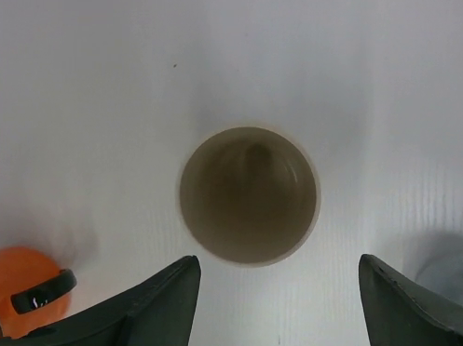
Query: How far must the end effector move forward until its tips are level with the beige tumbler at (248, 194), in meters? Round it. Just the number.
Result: 0.12
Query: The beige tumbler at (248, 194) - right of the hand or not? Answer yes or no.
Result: No
